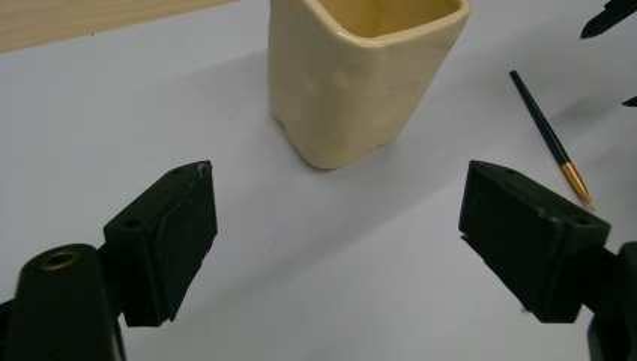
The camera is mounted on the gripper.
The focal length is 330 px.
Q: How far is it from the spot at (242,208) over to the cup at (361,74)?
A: 11.4 cm
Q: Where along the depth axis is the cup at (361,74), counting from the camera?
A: 15.0 cm
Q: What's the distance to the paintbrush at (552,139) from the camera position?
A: 27.8 cm
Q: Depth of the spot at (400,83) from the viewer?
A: 17.1 cm
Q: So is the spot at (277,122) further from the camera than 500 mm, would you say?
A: no
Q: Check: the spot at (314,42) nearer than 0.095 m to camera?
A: no
